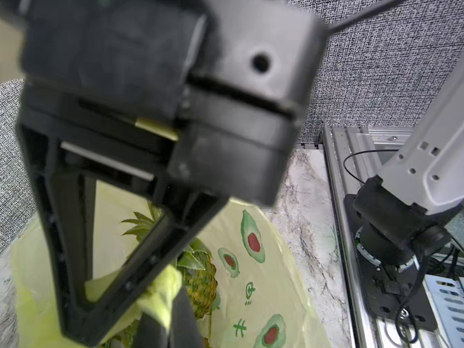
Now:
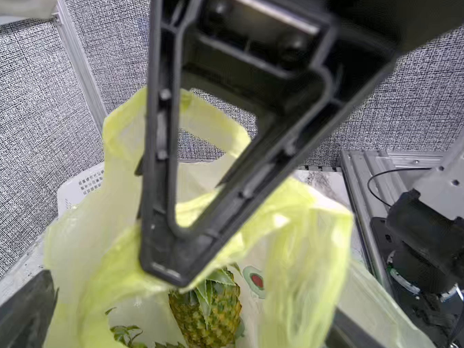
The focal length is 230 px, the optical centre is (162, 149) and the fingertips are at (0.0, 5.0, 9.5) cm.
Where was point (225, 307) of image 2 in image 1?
[199, 286]
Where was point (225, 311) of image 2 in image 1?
[200, 289]
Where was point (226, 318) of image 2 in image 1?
[201, 295]
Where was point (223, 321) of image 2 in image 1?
[198, 298]
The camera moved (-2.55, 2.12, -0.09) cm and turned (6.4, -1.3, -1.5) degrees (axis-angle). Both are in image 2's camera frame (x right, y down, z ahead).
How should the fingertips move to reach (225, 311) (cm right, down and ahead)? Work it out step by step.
Match in image 1: (200, 289)
Lens distortion: small
Without the rotation = (200, 289) rotated by (-6.4, 1.3, 1.5) degrees = (204, 329)
Disparity in x = 204 − 225 = -21 px
Pixels from centre = 204 − 162 = 42 px
Depth = (focal length × move right − pixels from centre × move ahead) ÷ disparity = (230 × (-2.55) − 42 × (-0.09)) ÷ (-21) = (-586.5 − (-3.78)) ÷ (-21) = -582.72 ÷ (-21) = 27.7 cm
Right of the camera ≈ 7.6 cm
Down from the camera ≈ 18.2 cm
From the fingertips = (right, down, depth) − fingertips = (7.6, 18.2, 27.7) − (0.0, 5.0, 9.5) = (7.6, 13.2, 18.2) cm
Between the fingers? no
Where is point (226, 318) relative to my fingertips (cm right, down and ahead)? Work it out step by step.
Match in image 1: (201, 295)
Lens distortion: small
Without the rotation = (201, 295) rotated by (-6.4, 1.3, 1.5) degrees = (205, 336)
Disparity in x = 205 − 226 = -21 px
Pixels from centre = 205 − 162 = 43 px
Depth = (focal length × move right − pixels from centre × move ahead) ÷ disparity = (230 × (-2.55) − 43 × (-0.09)) ÷ (-21) = (-586.5 − (-3.87)) ÷ (-21) = -582.63 ÷ (-21) = 27.7 cm
Right of the camera ≈ 7.7 cm
Down from the camera ≈ 19.0 cm
From the fingertips = (right, down, depth) − fingertips = (7.7, 19.0, 27.7) − (0.0, 5.0, 9.5) = (7.7, 14.0, 18.2) cm
Between the fingers? no
